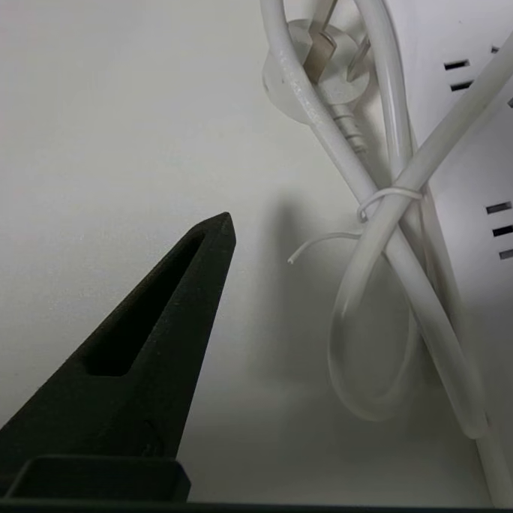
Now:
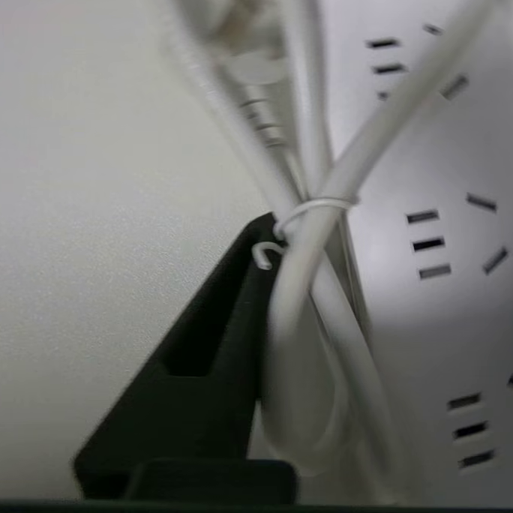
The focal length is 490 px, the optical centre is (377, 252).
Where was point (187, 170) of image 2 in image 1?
[287, 175]
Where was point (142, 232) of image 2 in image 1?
[248, 226]
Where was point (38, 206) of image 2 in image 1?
[165, 199]
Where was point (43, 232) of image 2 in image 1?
[168, 221]
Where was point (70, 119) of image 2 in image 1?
[193, 128]
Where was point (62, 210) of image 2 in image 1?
[184, 203]
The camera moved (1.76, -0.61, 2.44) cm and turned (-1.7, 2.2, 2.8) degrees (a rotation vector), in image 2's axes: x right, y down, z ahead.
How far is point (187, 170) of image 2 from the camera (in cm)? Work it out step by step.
Match in image 1: (287, 175)
Lens distortion: small
Corrected for the turn = (287, 175) rotated by (1.7, -2.2, -2.8) degrees = (263, 164)
Parallax in x = 263 − 187 = 76 px
Pixels from centre = 263 − 377 = -114 px
Depth = (focal length × move right − pixels from centre × move ahead) / parallax = (490 × 1.76 − (-114) × 2.44) / 76 = (862.4 − (-278.16)) / 76 = 1140.56 / 76 = 15.0 cm
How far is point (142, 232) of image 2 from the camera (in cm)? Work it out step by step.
Match in image 1: (248, 226)
Lens distortion: small
Corrected for the turn = (248, 226) rotated by (1.7, -2.2, -2.8) degrees = (226, 218)
Parallax in x = 226 − 142 = 84 px
Pixels from centre = 226 − 377 = -151 px
Depth = (focal length × move right − pixels from centre × move ahead) / parallax = (490 × 1.76 − (-151) × 2.44) / 84 = (862.4 − (-368.44)) / 84 = 1230.84 / 84 = 14.7 cm
